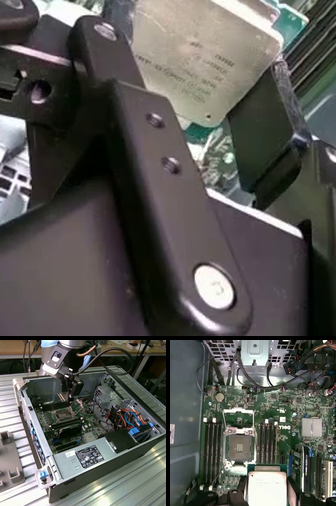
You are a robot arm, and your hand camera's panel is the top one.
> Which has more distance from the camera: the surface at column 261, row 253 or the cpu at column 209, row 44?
the cpu at column 209, row 44
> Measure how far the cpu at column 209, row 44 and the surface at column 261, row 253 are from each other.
7.2 centimeters
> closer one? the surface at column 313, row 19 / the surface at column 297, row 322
the surface at column 297, row 322
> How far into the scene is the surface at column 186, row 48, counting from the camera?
14.4 centimeters
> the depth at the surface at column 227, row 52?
14.4 centimeters
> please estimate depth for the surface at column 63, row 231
7.1 centimeters
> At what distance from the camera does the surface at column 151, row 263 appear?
6.9 centimeters
